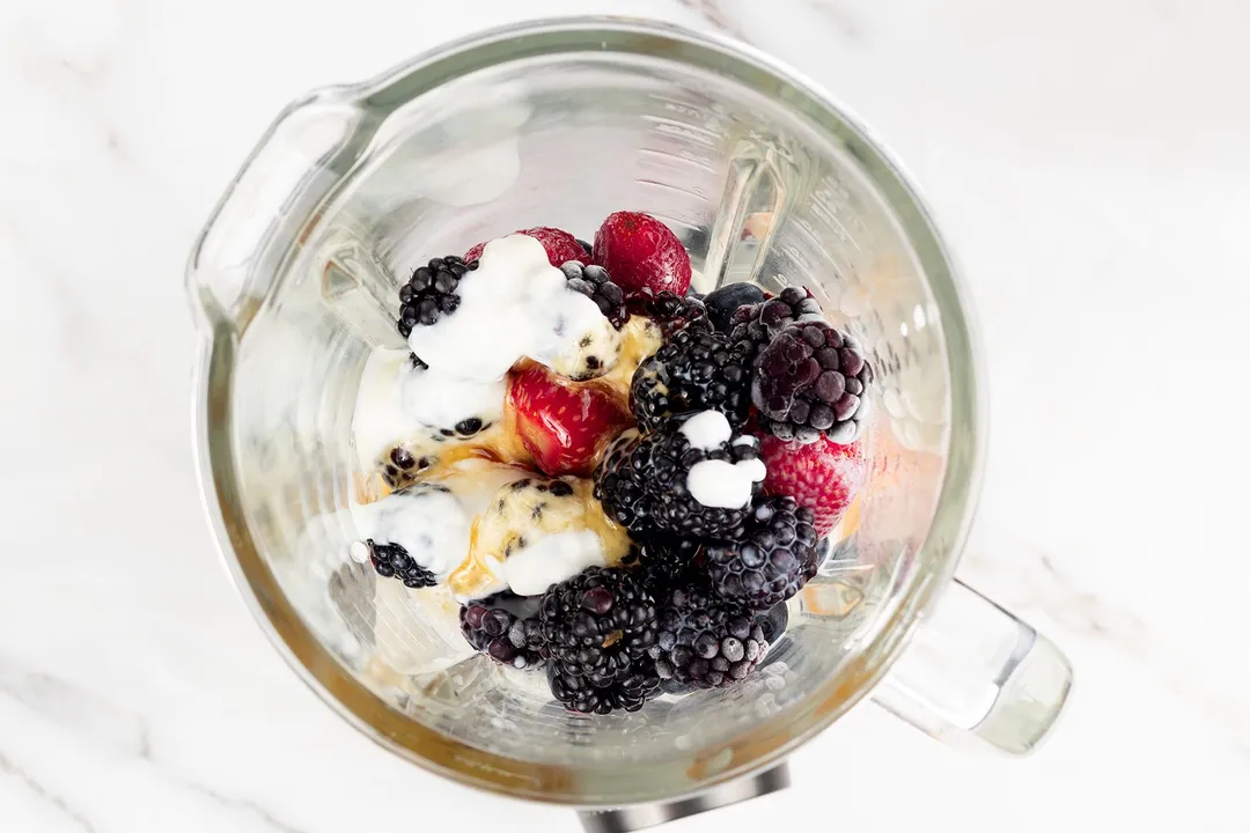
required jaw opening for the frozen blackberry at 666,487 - 0.023m
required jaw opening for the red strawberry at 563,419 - 0.026m
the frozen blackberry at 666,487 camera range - 0.250m
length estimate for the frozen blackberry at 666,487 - 0.032m
